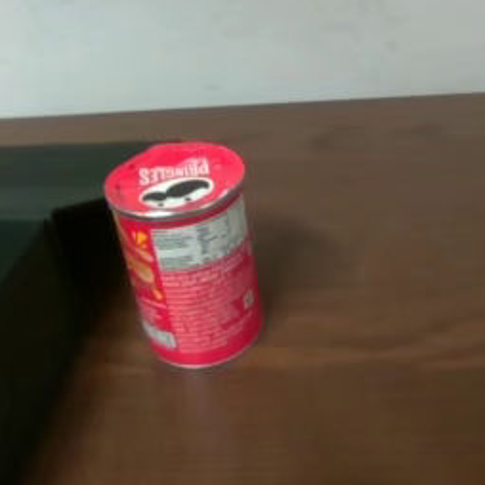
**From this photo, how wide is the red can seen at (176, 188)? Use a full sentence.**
The real width of the red can seen at (176, 188) is roughly 2.4 in.

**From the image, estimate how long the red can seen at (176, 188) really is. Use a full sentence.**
The longest side of the red can seen at (176, 188) is approximately 4.7 in.

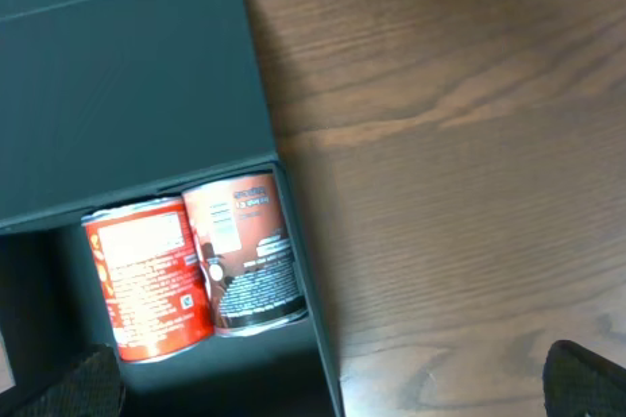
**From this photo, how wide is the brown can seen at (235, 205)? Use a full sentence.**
The real width of the brown can seen at (235, 205) is roughly 2.4 in.

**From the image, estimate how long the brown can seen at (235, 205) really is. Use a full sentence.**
The longest side of the brown can seen at (235, 205) is approximately 3.9 in.

